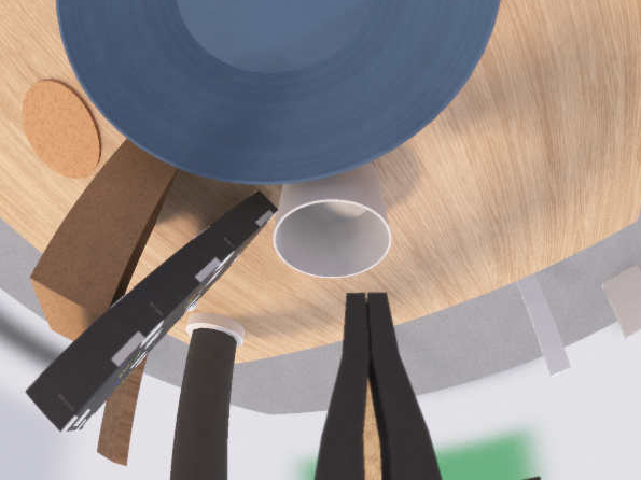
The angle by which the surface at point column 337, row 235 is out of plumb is 1 degree.
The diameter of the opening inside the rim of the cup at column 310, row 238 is 3 in.
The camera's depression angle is 41 degrees.
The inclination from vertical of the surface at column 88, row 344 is 0 degrees.
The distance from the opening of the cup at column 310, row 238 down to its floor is 2 in.
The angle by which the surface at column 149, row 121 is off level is 53 degrees.
